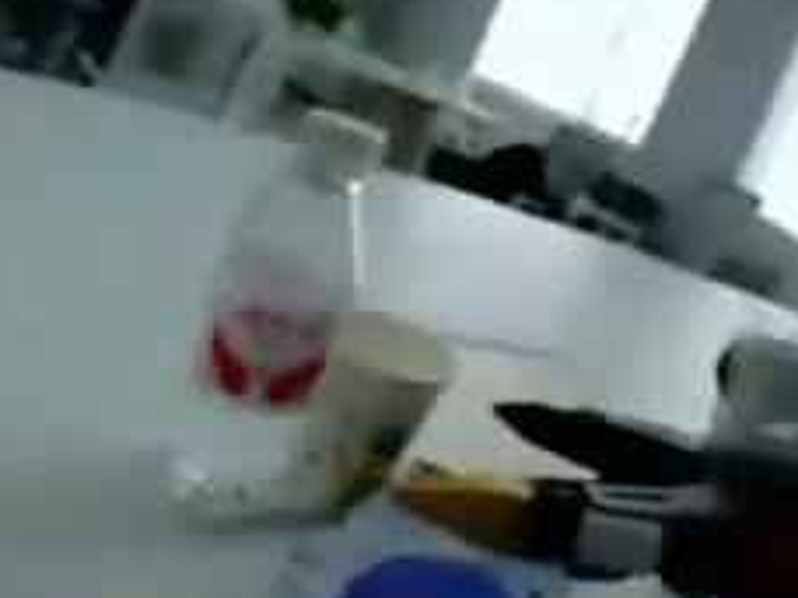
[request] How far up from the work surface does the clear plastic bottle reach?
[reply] about 16.7 centimetres
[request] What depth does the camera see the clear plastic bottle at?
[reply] about 27.4 centimetres
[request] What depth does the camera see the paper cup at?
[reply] about 32.6 centimetres
